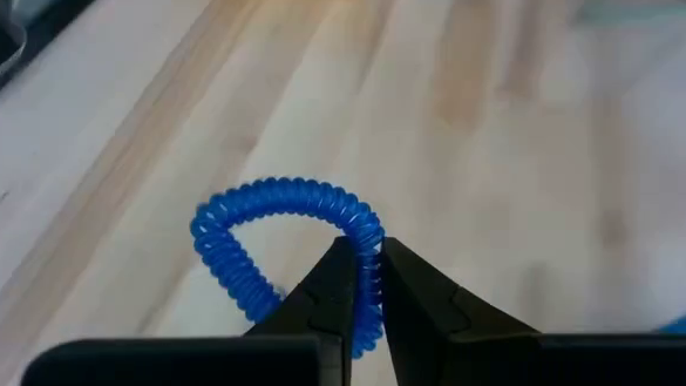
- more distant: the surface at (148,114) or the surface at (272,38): the surface at (272,38)
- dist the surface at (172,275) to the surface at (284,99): 12.9 cm
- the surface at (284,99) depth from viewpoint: 25.1 cm
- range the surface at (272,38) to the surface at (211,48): 4.4 cm
